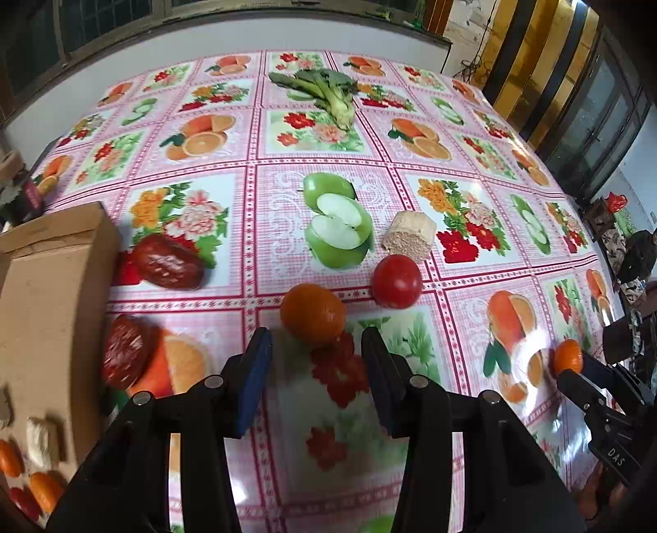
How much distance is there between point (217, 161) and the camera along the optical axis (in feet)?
0.643

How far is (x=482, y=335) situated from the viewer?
0.144 meters

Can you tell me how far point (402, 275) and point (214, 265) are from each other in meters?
0.111

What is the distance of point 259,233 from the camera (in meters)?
0.164

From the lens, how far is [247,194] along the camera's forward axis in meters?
0.179

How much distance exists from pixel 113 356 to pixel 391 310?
0.531 feet

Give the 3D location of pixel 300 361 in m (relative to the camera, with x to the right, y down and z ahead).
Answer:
(-0.008, 0.050, 0.129)

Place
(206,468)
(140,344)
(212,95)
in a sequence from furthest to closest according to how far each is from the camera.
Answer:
1. (212,95)
2. (140,344)
3. (206,468)

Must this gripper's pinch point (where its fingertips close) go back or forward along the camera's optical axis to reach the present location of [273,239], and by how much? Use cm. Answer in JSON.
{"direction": "forward", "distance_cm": 3.2}

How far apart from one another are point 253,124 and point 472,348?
0.281 metres

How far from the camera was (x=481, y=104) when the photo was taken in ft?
1.260

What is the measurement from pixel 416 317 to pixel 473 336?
47 millimetres

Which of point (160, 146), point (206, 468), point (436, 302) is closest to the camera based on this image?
point (206, 468)

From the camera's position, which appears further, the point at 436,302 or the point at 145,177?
the point at 145,177

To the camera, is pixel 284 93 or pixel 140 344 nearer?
pixel 140 344

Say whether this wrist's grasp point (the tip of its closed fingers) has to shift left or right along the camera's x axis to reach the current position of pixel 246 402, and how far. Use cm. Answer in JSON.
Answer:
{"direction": "left", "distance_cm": 2.3}

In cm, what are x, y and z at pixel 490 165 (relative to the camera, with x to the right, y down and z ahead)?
(23.3, -13.8, 25.8)

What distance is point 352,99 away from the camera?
0.291 m

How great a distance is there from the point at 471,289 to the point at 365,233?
0.298ft

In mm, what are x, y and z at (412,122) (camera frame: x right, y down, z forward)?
(126, -192, 275)

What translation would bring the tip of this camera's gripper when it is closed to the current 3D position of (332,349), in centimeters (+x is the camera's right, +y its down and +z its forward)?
(0.9, 0.9, 0.3)

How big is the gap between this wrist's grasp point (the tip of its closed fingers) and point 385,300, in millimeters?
43

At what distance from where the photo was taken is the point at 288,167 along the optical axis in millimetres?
198

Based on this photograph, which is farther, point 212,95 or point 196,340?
point 212,95

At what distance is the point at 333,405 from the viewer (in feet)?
0.388

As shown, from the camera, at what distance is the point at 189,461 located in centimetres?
4.3

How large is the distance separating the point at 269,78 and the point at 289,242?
295mm
